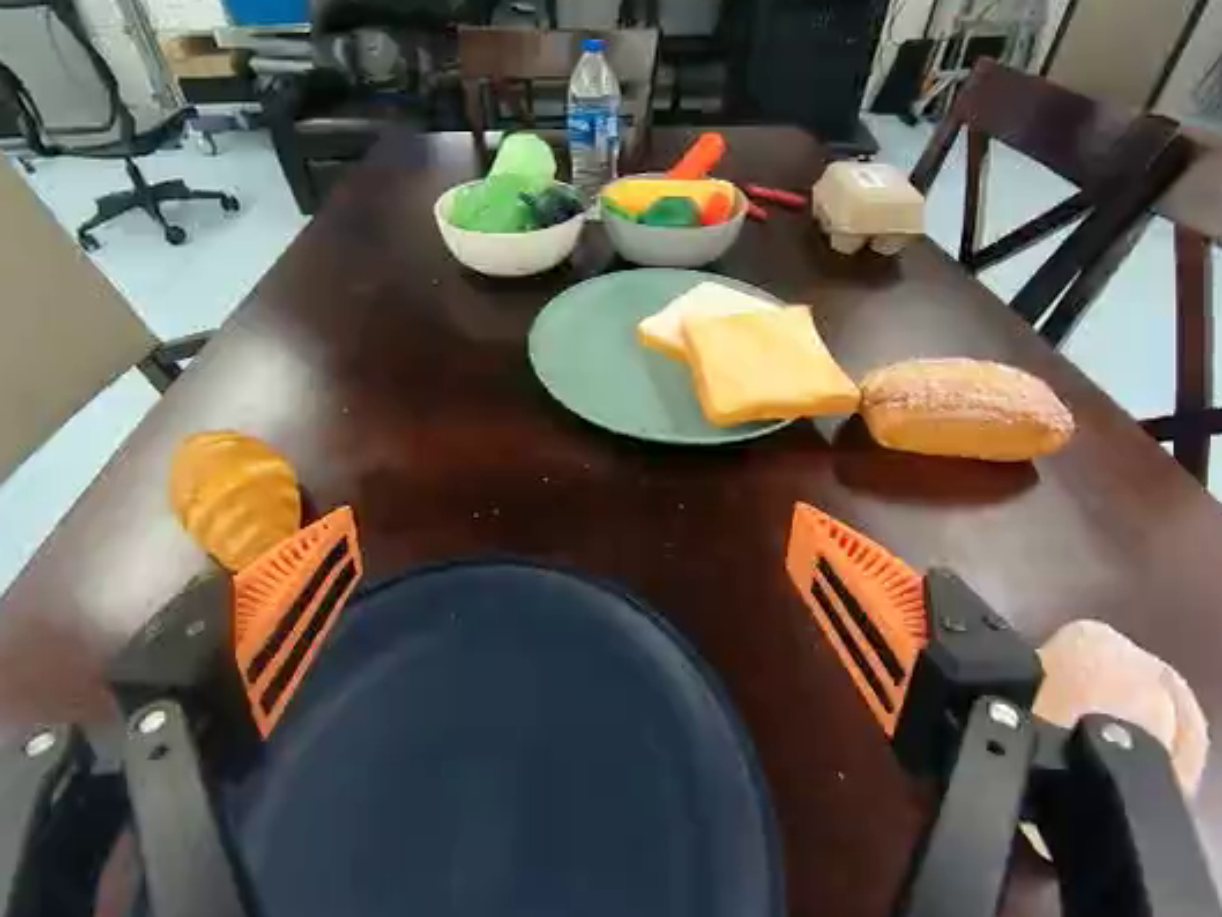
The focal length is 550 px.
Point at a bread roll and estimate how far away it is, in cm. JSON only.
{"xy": [934, 407], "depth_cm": 37.4}
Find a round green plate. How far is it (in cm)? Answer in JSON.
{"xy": [590, 361], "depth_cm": 48.0}
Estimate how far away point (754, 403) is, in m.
0.396
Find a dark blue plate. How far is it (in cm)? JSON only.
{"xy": [509, 761], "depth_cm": 25.0}
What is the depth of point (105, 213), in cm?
235.1
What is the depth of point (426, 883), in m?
0.216
